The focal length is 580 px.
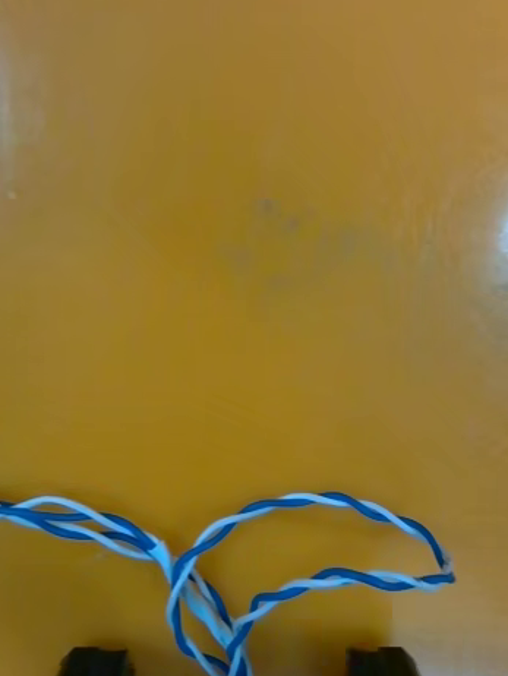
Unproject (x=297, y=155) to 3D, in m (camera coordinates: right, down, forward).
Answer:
(0.006, -0.027, 0.088)

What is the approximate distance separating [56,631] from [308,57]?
0.102 metres

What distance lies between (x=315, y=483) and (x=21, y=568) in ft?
0.171

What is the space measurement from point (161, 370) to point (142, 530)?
0.028 meters

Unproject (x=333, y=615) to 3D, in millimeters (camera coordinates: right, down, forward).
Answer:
(14, 49, 99)

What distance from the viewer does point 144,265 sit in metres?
0.089

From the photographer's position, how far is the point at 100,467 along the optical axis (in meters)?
0.093

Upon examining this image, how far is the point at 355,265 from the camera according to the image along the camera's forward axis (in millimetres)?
91

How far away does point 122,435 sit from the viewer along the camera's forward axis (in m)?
0.092

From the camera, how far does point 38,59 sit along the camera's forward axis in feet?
0.276

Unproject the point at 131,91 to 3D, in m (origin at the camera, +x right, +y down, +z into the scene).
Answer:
(-0.018, -0.035, 0.085)

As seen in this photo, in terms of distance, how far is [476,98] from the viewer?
0.088 m

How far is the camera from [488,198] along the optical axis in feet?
0.297

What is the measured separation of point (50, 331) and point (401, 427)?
0.058 metres

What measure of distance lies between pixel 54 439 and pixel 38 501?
0.011m

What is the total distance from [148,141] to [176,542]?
64 mm

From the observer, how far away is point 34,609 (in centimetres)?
9.6

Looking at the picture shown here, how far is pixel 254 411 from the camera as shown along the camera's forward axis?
3.66 inches
